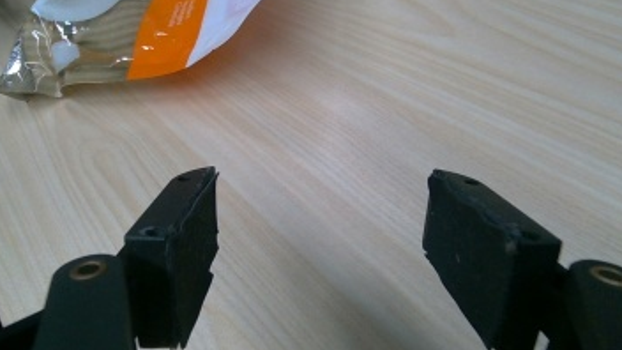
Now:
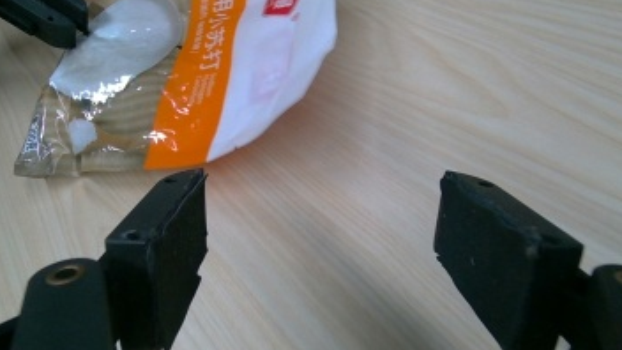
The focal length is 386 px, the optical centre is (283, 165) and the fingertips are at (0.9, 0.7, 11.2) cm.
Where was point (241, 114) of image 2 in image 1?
[218, 27]
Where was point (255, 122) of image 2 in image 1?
[230, 30]
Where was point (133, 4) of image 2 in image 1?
out of view
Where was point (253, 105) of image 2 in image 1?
[229, 19]
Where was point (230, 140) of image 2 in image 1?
[207, 47]
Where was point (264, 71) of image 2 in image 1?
out of view
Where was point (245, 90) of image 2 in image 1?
[222, 9]
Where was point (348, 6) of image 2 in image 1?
out of view
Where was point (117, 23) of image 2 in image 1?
out of view
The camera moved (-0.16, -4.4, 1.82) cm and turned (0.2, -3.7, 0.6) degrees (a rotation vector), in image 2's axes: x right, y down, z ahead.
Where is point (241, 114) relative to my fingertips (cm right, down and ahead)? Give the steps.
Same point in image 1: (218, 27)
Lens distortion: small
Corrected for the turn = (218, 27) rotated by (-0.2, 3.7, -0.6) degrees = (242, 30)
Disparity in y = 30 - 114 = -84 px
Pixels from centre = 30 - 165 = -135 px
Depth = (focal length * move down - pixels from centre * move ahead) / disparity = (386 * (-4.4) - (-135) * 1.82) / (-84) = (-1698.4 - (-245.7)) / (-84) = -1452.7 / (-84) = 17.3 cm
Right of the camera = (x - centre x) * depth / focal length = (241 - 283) * 17.3 / 386 = -1.9 cm
Down from the camera = (y - centre y) * depth / focal length = (114 - 165) * 17.3 / 386 = -2.3 cm
From the fingertips = (right, down, depth) - fingertips = (-1.9, -2.3, 17.3) - (0.9, 0.7, 11.2) = (-2.8, -3.0, 6.1) cm
If I closed now, would that point be between the fingertips? no
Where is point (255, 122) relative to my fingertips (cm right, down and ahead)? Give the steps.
Same point in image 1: (230, 30)
Lens distortion: small
Corrected for the turn = (230, 30) rotated by (-0.2, 3.7, -0.6) degrees = (254, 33)
Disparity in y = 33 - 122 = -89 px
Pixels from centre = 33 - 165 = -132 px
Depth = (focal length * move down - pixels from centre * move ahead) / disparity = (386 * (-4.4) - (-132) * 1.82) / (-89) = (-1698.4 - (-240.24)) / (-89) = -1458.16 / (-89) = 16.4 cm
Right of the camera = (x - centre x) * depth / focal length = (255 - 283) * 16.4 / 386 = -1.2 cm
Down from the camera = (y - centre y) * depth / focal length = (122 - 165) * 16.4 / 386 = -1.8 cm
From the fingertips = (right, down, depth) - fingertips = (-1.2, -1.8, 16.4) - (0.9, 0.7, 11.2) = (-2.1, -2.5, 5.2) cm
If I closed now, would that point be between the fingertips? no
